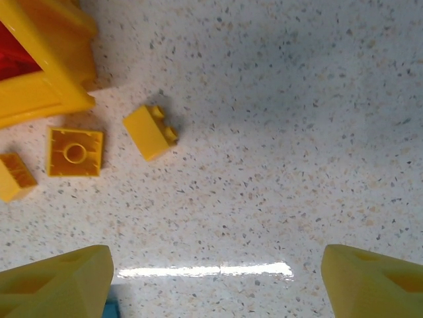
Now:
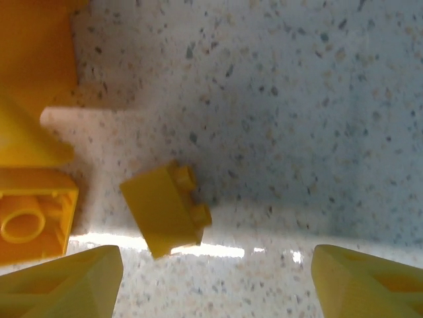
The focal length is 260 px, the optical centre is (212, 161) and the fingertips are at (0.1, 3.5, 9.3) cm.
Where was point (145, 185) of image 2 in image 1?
[134, 117]
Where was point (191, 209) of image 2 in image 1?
[163, 130]
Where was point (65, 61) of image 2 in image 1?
[88, 64]
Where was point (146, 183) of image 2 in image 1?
[135, 116]
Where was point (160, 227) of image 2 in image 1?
[147, 141]
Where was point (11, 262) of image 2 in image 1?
[69, 175]
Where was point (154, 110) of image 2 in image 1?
[138, 81]
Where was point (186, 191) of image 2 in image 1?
[159, 119]
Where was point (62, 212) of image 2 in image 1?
[95, 152]
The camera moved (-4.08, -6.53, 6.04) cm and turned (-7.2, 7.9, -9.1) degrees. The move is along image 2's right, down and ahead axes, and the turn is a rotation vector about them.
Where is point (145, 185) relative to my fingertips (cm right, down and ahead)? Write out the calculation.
In image 1: (134, 117)
Lens distortion: small
With the camera's turn undone = (134, 117) rotated by (7.2, -7.9, 9.1) degrees = (101, 63)
Disparity in y = 63 - 185 = -122 px
Pixels from centre = 63 - 161 = -98 px
Depth = (focal length * move down - pixels from centre * move ahead) / disparity = (260 * (-6.53) - (-98) * 6.04) / (-122) = (-1697.8 - (-591.92)) / (-122) = -1105.88 / (-122) = 9.1 cm
Right of the camera = (x - centre x) * depth / focal length = (145 - 212) * 9.1 / 260 = -2.3 cm
Down from the camera = (y - centre y) * depth / focal length = (185 - 161) * 9.1 / 260 = 0.8 cm
From the fingertips = (right, down, depth) - fingertips = (-2.3, 0.8, 9.1) - (0.1, 3.5, 9.3) = (-2.4, -2.7, -0.2) cm
Would closing now pinch that exact spot? no
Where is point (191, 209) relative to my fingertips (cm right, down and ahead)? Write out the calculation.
In image 1: (163, 130)
Lens distortion: small
With the camera's turn undone = (163, 130) rotated by (7.2, -7.9, 9.1) degrees = (132, 84)
Disparity in y = 84 - 209 = -125 px
Pixels from centre = 84 - 161 = -77 px
Depth = (focal length * move down - pixels from centre * move ahead) / disparity = (260 * (-6.53) - (-77) * 6.04) / (-125) = (-1697.8 - (-465.08)) / (-125) = -1232.72 / (-125) = 9.9 cm
Right of the camera = (x - centre x) * depth / focal length = (191 - 212) * 9.9 / 260 = -0.8 cm
Down from the camera = (y - centre y) * depth / focal length = (209 - 161) * 9.9 / 260 = 1.8 cm
From the fingertips = (right, down, depth) - fingertips = (-0.8, 1.8, 9.9) - (0.1, 3.5, 9.3) = (-0.9, -1.7, 0.6) cm
Would closing now pinch that exact spot? maybe
